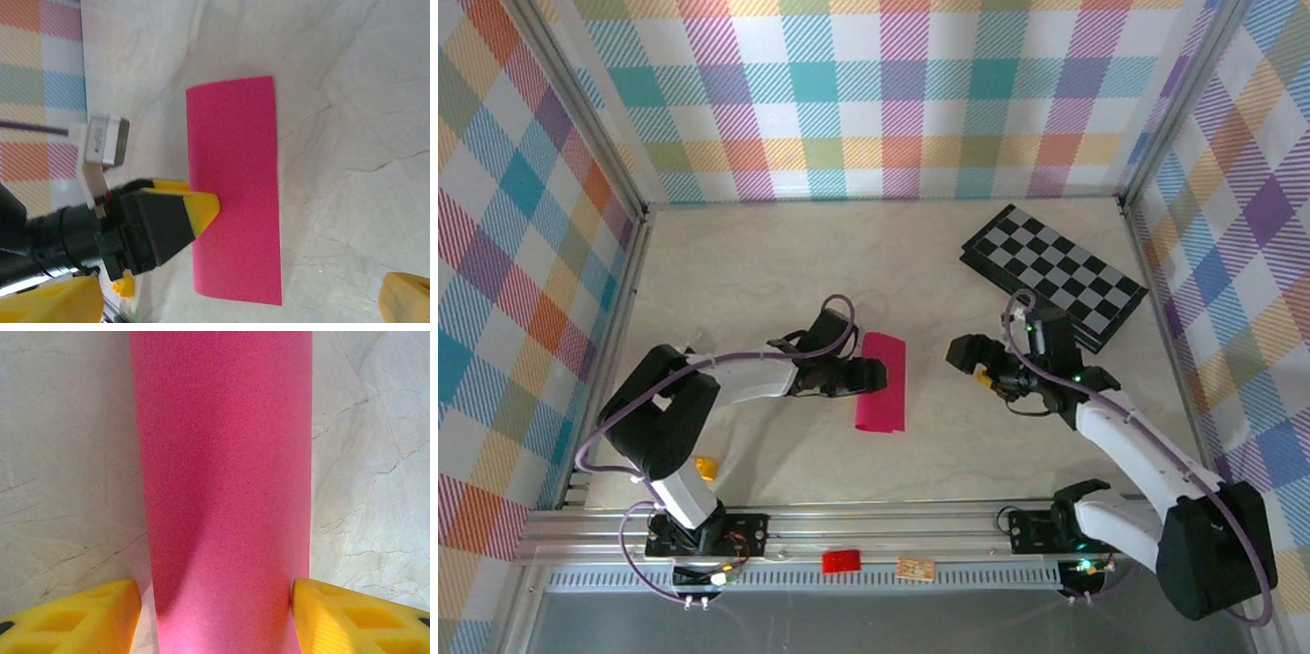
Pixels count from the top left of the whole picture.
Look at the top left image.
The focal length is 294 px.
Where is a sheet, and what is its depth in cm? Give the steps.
Location: (235, 187)
Endpoints: (229, 80), (239, 300)
Apparent size = sqrt((239 - 229)^2 + (300 - 80)^2) = 220 px
Physical size: about 20.3 cm
Distance from the camera = focal length * physical size / apparent size = 294 * 20.3 / 220 = 27.1 cm
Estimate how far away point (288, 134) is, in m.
0.230
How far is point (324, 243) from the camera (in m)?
0.209
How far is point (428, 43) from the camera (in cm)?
15.4
